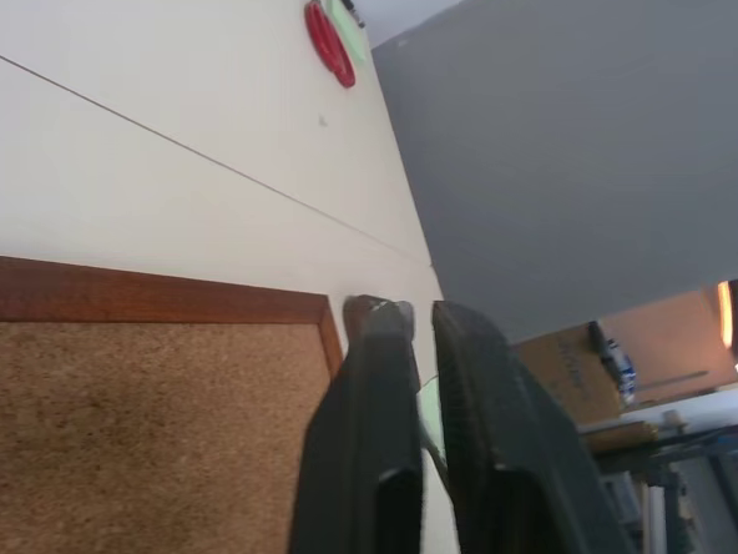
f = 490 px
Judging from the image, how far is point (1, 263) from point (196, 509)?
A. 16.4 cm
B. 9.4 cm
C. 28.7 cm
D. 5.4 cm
B. 9.4 cm
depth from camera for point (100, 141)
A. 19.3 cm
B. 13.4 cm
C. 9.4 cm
A. 19.3 cm
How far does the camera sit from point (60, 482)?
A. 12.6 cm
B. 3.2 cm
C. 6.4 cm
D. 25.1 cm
A. 12.6 cm
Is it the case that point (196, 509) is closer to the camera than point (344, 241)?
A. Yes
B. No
A. Yes
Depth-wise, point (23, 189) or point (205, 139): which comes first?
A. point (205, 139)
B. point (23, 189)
B. point (23, 189)
